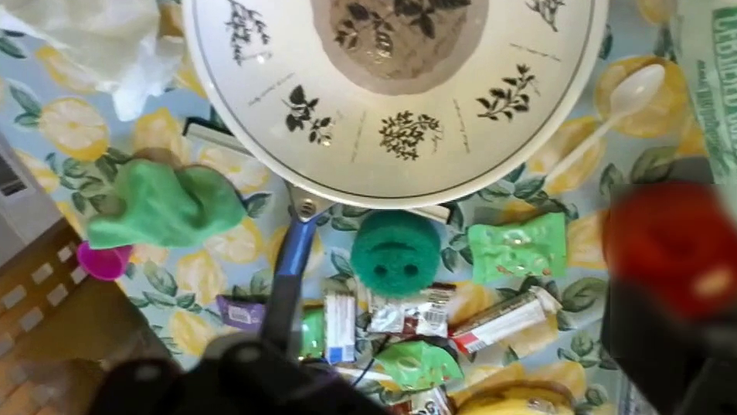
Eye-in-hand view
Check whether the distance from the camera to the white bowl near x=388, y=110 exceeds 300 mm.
yes

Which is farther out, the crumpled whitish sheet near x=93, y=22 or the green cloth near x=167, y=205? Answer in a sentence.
Comparing the crumpled whitish sheet near x=93, y=22 with the green cloth near x=167, y=205, the object at greater depth is the green cloth.

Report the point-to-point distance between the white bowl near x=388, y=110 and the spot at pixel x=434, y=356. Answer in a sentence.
The actual distance between the white bowl near x=388, y=110 and the spot at pixel x=434, y=356 is close to 332 mm.

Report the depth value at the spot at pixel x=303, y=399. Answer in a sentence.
Seen from the camera, the spot at pixel x=303, y=399 lies at a depth of 91 mm.

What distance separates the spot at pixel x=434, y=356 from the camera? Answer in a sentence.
The depth of the spot at pixel x=434, y=356 is 711 mm.

